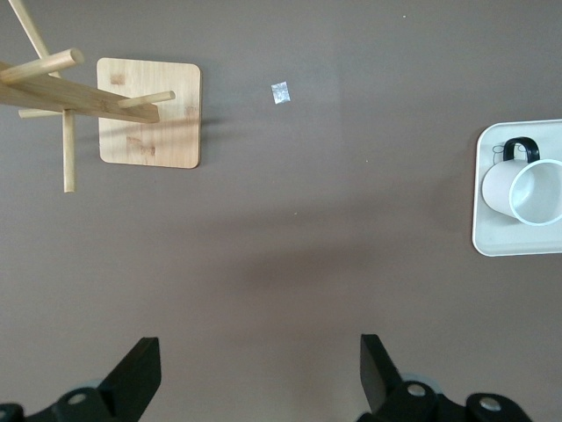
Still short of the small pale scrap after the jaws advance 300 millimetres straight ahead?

Yes

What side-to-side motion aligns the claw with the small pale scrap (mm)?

3 millimetres right

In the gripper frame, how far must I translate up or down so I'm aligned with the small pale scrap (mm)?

223 millimetres up

